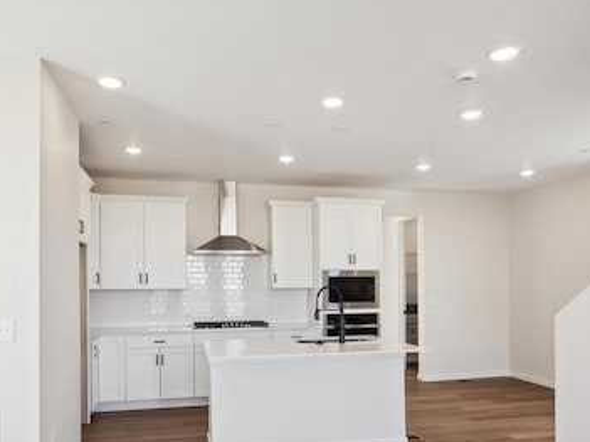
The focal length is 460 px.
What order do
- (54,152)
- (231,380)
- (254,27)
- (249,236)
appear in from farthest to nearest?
(249,236) → (231,380) → (54,152) → (254,27)

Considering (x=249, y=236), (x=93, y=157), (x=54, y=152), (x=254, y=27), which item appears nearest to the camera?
(x=254, y=27)

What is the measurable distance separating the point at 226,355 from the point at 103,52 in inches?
85.0

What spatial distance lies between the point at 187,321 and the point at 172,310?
0.24 m

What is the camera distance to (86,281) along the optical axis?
189 inches

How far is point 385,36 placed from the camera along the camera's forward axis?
2497mm

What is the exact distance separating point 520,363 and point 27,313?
6280 millimetres

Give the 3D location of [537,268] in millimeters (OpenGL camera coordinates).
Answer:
(3231, -660, -6302)

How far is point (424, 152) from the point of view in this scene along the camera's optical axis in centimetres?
472

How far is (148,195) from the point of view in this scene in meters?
5.52

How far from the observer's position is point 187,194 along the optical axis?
5806 mm

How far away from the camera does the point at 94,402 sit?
4718mm

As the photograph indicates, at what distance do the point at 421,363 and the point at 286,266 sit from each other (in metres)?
2.44

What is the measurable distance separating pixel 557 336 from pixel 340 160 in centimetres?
270

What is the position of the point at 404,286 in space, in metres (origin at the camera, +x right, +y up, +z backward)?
(1.76, -1.09, -7.50)

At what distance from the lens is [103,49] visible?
2.56 meters

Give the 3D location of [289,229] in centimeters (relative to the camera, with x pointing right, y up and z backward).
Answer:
(-7, -13, -576)

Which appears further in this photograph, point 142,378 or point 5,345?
point 142,378

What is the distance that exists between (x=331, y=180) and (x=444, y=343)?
9.20 feet

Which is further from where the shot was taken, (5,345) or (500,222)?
(500,222)

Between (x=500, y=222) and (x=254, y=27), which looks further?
(x=500, y=222)

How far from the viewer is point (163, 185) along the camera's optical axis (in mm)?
5751

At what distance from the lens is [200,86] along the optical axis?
3.06m
